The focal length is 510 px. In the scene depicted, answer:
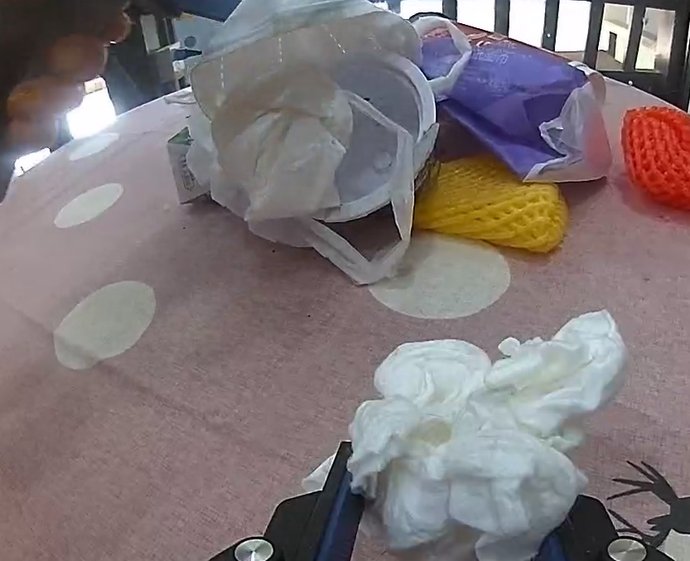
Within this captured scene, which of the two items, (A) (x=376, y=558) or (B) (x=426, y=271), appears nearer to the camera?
(A) (x=376, y=558)

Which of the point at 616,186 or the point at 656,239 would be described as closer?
the point at 656,239

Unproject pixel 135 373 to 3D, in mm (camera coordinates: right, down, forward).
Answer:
(-101, 41, 225)

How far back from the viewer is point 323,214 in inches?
9.33

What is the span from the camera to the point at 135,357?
23.4 cm

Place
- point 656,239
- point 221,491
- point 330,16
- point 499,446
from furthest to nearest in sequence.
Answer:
1. point 656,239
2. point 330,16
3. point 221,491
4. point 499,446

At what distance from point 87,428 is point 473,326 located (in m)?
0.18

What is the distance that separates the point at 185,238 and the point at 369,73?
0.16m

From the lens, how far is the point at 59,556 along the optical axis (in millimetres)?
153

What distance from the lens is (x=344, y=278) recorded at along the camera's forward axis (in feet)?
0.84

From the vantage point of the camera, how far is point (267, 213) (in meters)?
0.23

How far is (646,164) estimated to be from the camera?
252 millimetres

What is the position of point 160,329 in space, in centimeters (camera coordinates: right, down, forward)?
(-9.5, 2.3, 24.8)

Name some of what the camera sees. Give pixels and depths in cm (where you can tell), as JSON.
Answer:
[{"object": "pink dotted tablecloth", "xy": [151, 459], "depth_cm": 18.4}, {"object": "yellow foam net", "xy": [491, 210]}, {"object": "crumpled white tissue", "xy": [483, 442], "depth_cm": 9.1}, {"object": "orange foam net", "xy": [682, 161]}, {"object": "bag", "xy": [292, 161], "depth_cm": 22.5}, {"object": "mask", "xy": [317, 36], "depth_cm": 22.0}]

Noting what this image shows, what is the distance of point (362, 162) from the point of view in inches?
8.91

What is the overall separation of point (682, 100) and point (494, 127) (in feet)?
4.52

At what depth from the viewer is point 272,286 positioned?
10.24 inches

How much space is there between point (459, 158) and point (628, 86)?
1.054ft
